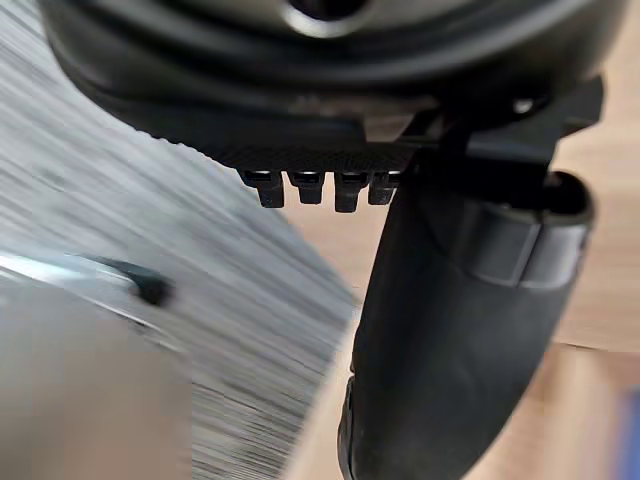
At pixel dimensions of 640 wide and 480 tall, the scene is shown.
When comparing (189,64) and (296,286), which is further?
(296,286)

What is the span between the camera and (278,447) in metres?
0.633

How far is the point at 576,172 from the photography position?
0.215 metres

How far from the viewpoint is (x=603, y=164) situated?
0.201 metres

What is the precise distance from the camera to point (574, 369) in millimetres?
350

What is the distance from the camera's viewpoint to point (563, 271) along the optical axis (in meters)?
0.048

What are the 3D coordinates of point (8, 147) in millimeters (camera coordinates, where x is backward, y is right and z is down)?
(-459, -512, -168)

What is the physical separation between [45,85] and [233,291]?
18.26 inches

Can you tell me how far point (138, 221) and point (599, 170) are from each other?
629 millimetres

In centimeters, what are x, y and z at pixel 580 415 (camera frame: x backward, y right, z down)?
(-32.1, 27.0, 17.6)

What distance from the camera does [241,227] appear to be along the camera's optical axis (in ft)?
2.036

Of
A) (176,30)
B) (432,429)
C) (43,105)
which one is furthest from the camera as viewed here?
(43,105)

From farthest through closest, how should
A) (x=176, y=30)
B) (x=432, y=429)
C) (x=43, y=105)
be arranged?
(x=43, y=105) > (x=432, y=429) > (x=176, y=30)

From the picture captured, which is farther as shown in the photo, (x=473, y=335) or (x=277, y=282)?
(x=277, y=282)

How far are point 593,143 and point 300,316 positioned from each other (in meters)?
0.579

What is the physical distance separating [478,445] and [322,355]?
26.23 inches

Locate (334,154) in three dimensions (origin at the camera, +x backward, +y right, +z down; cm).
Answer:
(-6.9, 0.0, -2.3)

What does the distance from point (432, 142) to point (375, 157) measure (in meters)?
0.015

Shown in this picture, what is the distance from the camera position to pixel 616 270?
0.817ft

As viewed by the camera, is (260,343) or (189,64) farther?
(260,343)

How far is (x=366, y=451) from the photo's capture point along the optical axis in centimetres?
7.1

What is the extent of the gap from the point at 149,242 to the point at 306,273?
31.5 cm

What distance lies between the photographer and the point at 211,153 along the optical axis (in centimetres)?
7.3
